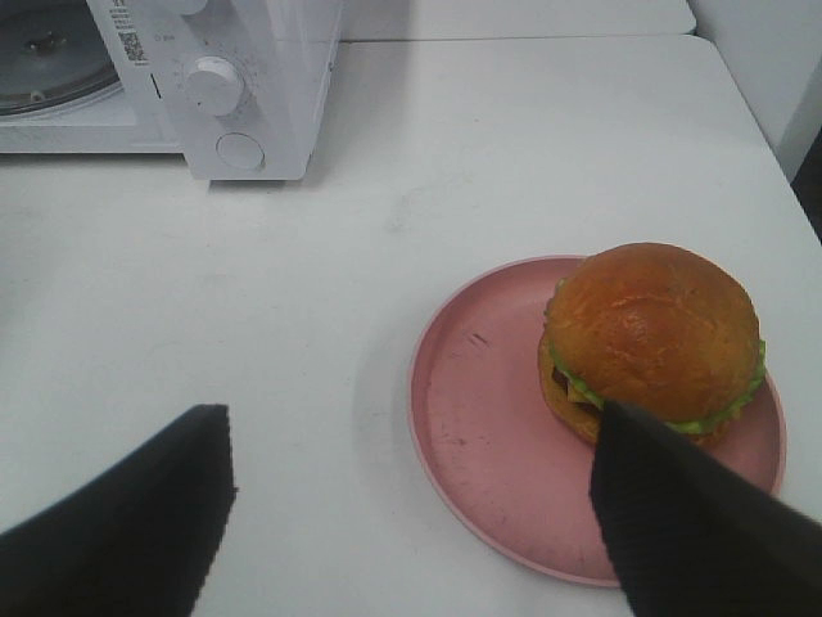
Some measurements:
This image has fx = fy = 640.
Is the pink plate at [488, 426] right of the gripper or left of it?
Right
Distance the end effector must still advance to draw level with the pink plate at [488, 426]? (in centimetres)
22.4 centimetres
